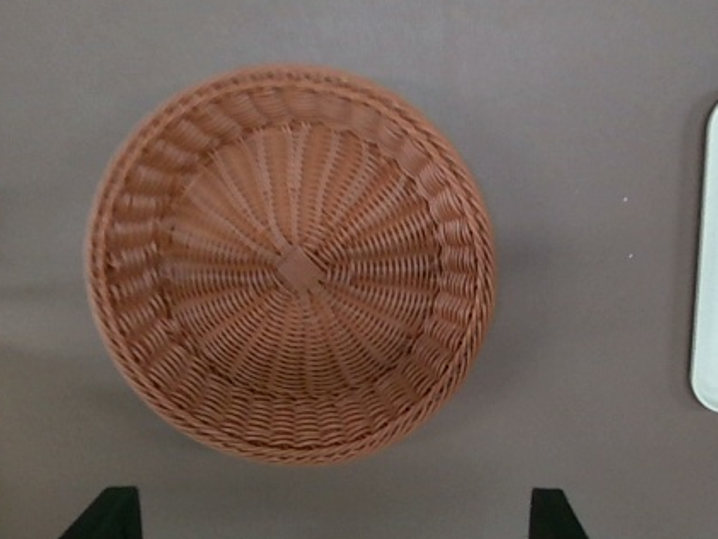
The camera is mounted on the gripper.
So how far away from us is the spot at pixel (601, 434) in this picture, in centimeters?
55.0 cm from the camera.
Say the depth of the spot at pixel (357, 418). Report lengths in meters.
0.513 m.
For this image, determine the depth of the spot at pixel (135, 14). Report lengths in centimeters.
49.3 cm.
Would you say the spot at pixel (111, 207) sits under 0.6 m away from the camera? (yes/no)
Yes
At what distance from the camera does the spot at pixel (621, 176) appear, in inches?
Approximately 19.8 in.
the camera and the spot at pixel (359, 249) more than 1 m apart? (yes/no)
No
